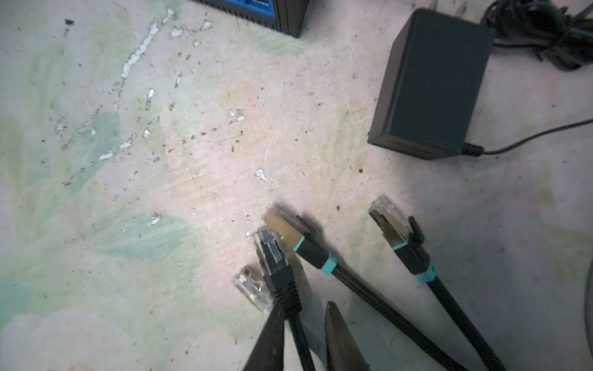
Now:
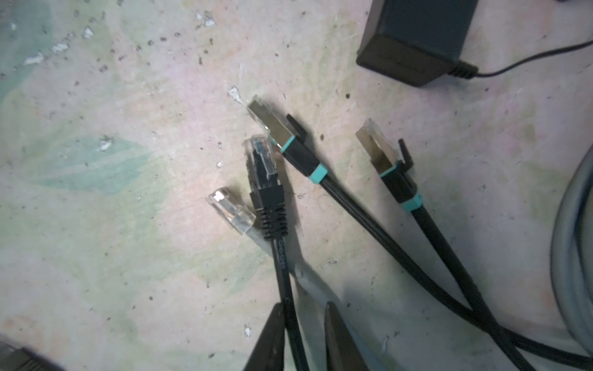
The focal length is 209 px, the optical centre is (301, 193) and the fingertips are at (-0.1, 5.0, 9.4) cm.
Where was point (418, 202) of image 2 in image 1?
[432, 274]
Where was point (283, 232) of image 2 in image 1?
[297, 308]
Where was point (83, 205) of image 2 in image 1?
[136, 270]
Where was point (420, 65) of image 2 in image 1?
[427, 149]
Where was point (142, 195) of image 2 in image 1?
[183, 261]
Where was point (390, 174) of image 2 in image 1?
[402, 249]
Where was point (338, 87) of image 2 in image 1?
[352, 164]
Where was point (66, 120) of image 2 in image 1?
[126, 201]
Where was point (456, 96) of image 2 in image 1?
[466, 165]
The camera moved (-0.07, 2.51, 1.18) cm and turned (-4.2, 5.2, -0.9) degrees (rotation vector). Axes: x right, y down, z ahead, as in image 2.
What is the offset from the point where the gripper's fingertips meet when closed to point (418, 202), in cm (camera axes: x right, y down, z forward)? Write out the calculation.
Match in image 1: (432, 274)
Lens distortion: small, but non-square pixels can throw off triangulation
Depth ≈ 9.8 cm
Right of the camera = (x - centre x) · depth / focal length = (418 - 301) · 9.8 / 209 = 5.5 cm
Down from the camera = (y - centre y) · depth / focal length = (202 - 193) · 9.8 / 209 = 0.4 cm
From the fingertips = (right, down, depth) - fingertips = (5.5, 0.4, 9.8) - (-0.1, 5.0, 9.4) = (5.6, -4.6, 0.4) cm
Is that point where the fingertips would close? no
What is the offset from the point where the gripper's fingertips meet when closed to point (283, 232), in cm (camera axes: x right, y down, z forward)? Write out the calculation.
Match in image 1: (297, 308)
Lens distortion: small, but non-square pixels can throw off triangulation
Depth ≈ 9.6 cm
Right of the camera = (x - centre x) · depth / focal length = (283 - 301) · 9.6 / 209 = -0.8 cm
Down from the camera = (y - centre y) · depth / focal length = (232 - 193) · 9.6 / 209 = 1.8 cm
From the fingertips = (right, down, depth) - fingertips = (-0.8, 1.8, 9.6) - (-0.1, 5.0, 9.4) = (-0.7, -3.2, 0.2) cm
Is that point where the fingertips would close? no
